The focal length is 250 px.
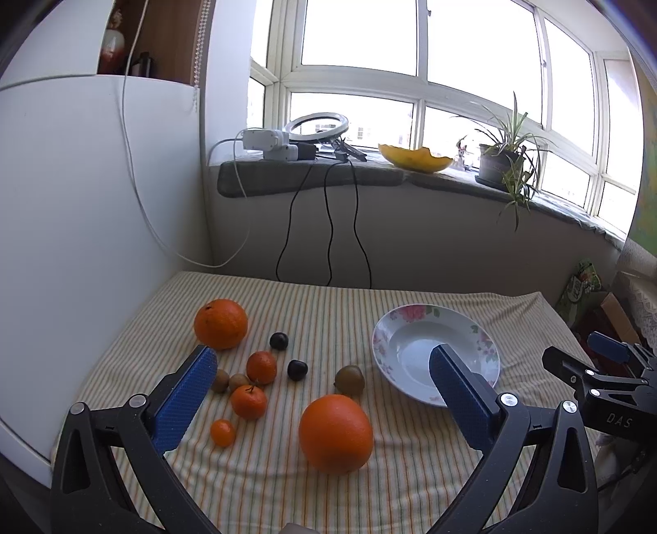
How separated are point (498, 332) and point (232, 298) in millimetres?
450

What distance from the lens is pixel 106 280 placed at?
10.49 inches

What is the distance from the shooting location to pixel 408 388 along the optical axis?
238mm

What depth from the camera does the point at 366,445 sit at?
160 mm

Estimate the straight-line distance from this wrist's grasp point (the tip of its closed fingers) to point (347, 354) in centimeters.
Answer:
19.4

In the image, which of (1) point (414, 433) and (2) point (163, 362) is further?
(2) point (163, 362)

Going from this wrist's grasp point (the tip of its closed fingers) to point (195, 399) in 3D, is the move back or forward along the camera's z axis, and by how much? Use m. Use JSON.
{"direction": "back", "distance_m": 0.050}

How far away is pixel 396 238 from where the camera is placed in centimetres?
55.9

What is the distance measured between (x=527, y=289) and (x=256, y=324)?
78.5cm

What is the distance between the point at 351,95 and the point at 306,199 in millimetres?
893

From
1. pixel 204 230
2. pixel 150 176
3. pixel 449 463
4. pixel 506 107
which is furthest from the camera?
pixel 506 107

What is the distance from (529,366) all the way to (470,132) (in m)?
1.272

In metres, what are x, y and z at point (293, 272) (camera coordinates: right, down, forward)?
(-0.072, -0.002, 0.597)

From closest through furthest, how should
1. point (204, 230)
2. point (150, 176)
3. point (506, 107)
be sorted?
point (150, 176) → point (204, 230) → point (506, 107)

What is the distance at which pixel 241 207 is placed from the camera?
0.541 meters

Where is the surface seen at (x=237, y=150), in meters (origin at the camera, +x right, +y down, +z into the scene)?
(-0.217, -0.309, 0.557)

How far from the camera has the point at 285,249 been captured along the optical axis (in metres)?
0.571

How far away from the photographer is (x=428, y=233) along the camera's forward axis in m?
0.548

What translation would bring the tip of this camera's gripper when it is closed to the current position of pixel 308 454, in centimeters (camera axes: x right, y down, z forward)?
(-1.1, 10.8, 3.1)

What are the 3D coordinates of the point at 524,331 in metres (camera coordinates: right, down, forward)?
(0.356, 0.104, 0.335)

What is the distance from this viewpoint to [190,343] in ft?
0.993

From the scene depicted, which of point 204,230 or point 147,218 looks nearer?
point 147,218

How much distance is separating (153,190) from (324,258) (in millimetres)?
392

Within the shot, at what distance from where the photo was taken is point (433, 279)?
60.7cm

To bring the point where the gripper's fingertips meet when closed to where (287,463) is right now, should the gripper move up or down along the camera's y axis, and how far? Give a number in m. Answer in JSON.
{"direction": "down", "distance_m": 0.139}

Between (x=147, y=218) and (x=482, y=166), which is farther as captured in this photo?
(x=482, y=166)

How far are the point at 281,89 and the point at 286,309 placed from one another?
3.706 ft
